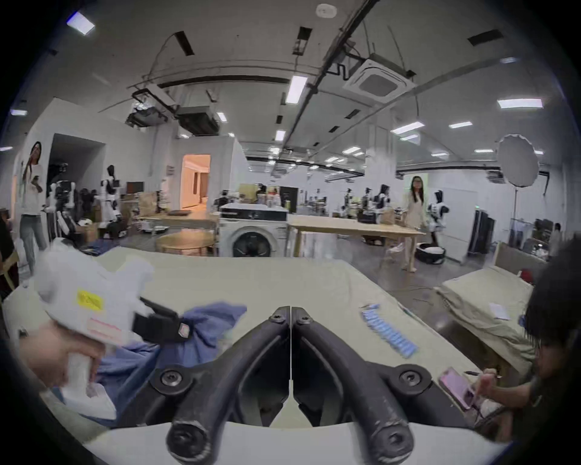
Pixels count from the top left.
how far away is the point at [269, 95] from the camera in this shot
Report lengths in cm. 551.8cm or so.
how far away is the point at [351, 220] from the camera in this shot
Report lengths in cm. 215.6cm or so.
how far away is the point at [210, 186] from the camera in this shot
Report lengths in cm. 571.9cm or so.
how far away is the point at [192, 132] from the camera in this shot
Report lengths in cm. 474.0cm or so.
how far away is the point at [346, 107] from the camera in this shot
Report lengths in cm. 575.1cm or so.
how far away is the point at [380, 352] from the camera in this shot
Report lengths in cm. 37.7cm or so.
